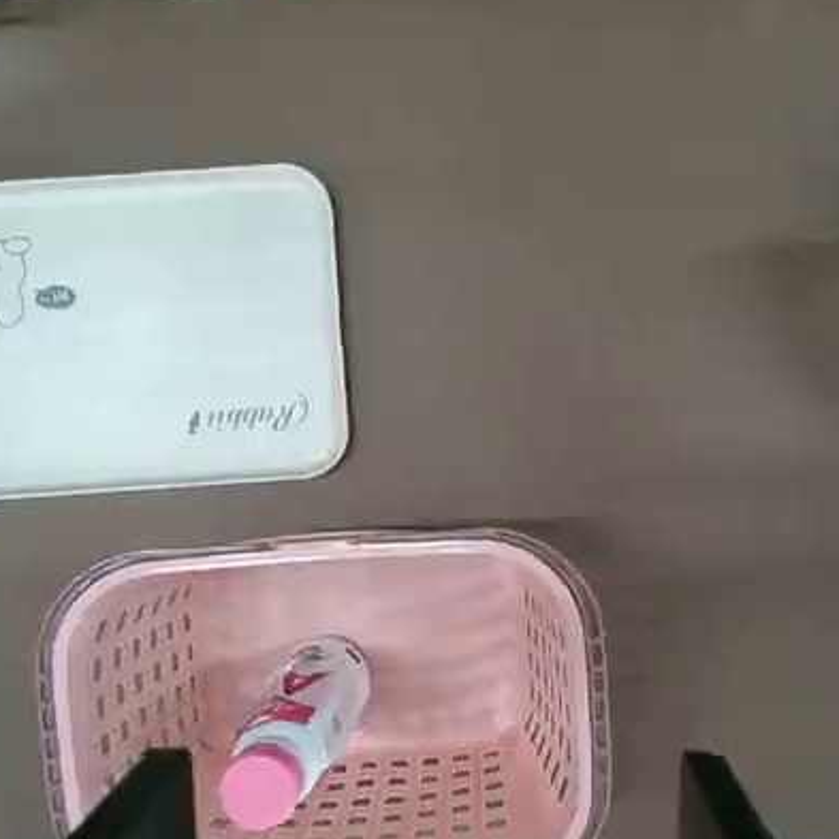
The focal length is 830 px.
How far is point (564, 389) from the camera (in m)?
0.602
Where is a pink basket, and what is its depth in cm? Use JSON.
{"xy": [470, 786], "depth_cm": 55.0}
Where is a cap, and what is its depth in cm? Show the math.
Location: (261, 782)
Edge pixels: (231, 818), (293, 756)
Span in pixels = sqrt((293 - 231)^2 + (818 - 756)^2) = 88 px
Physical span: about 4.1 cm
Distance from the camera = focal length * physical span / span in pixels = 830 * 4.1 / 88 = 38.7 cm
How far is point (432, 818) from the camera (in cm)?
51.5
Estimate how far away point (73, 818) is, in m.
0.434
